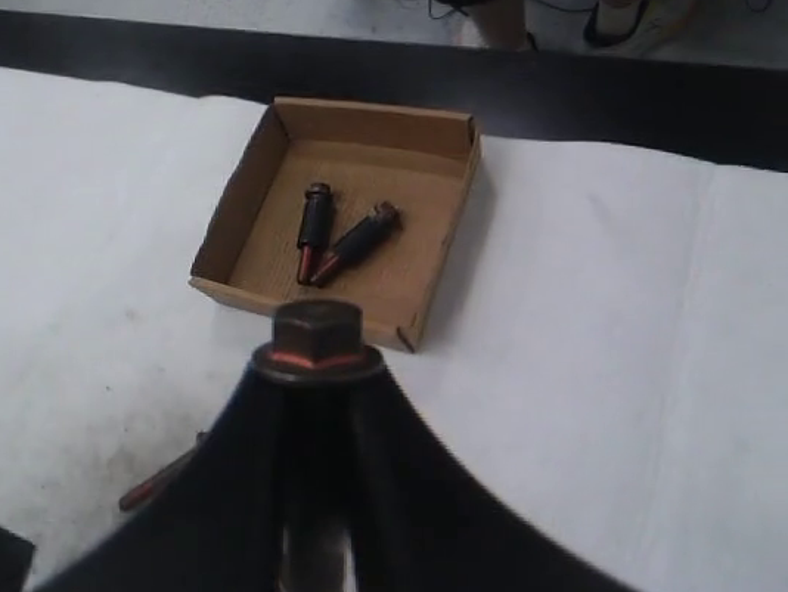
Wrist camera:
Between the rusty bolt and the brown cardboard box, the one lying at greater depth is the brown cardboard box.
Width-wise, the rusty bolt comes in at 13 mm.
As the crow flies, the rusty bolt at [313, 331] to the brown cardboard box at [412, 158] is 413 mm.
